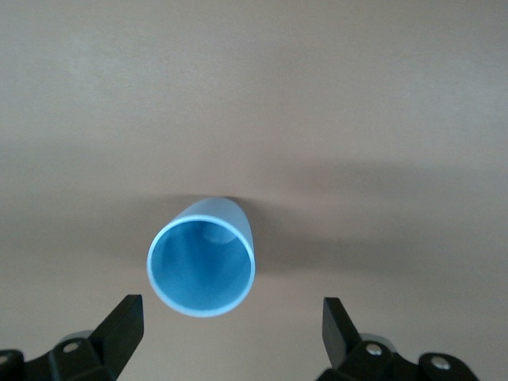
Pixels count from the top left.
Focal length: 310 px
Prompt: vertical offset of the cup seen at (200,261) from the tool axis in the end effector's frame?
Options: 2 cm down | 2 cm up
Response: 2 cm down

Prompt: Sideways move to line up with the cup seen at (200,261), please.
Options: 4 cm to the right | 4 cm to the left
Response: 4 cm to the left

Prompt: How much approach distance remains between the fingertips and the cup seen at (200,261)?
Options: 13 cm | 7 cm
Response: 13 cm

